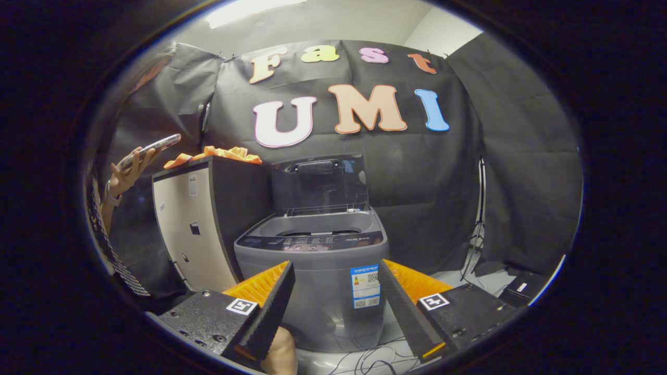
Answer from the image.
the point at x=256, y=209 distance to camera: 53.4cm
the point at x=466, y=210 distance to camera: 78.8cm
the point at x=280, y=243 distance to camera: 37.2cm
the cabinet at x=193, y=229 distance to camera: 33.0cm
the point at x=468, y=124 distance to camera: 73.3cm
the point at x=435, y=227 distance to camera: 77.4cm
